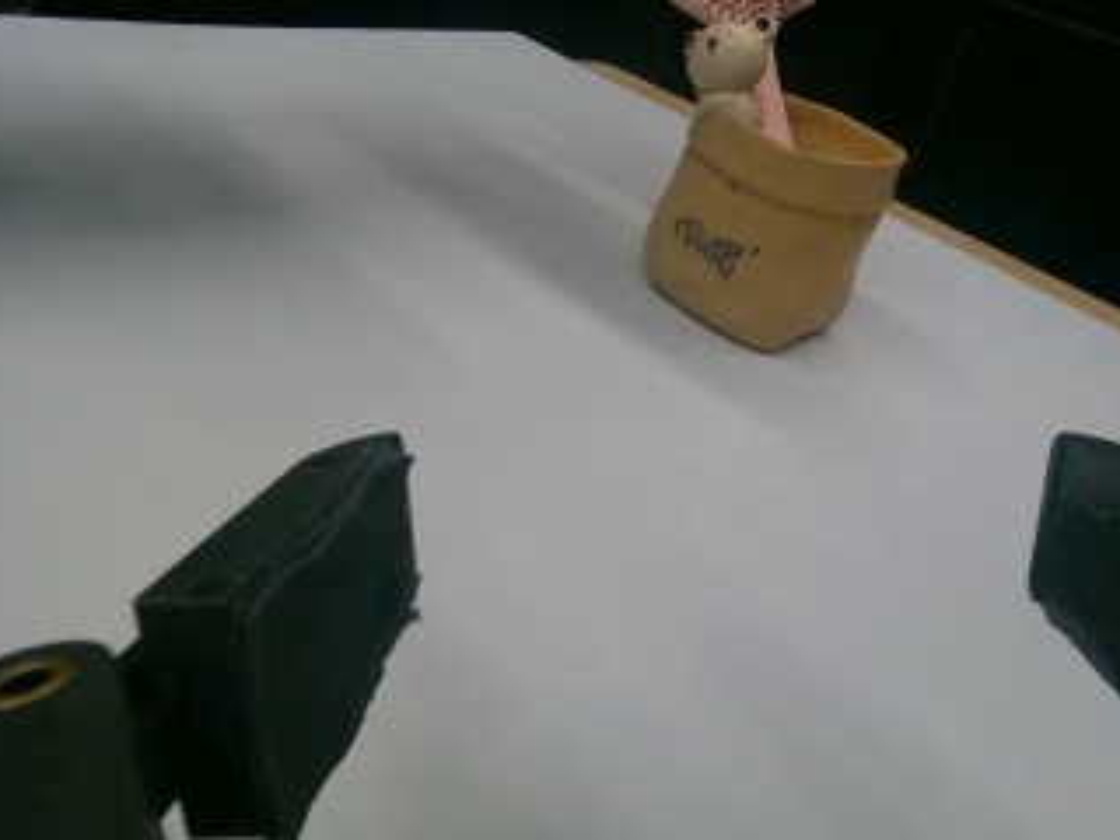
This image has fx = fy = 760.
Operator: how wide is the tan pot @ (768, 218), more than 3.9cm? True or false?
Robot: True
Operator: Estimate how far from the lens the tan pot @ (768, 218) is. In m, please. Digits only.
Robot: 0.26
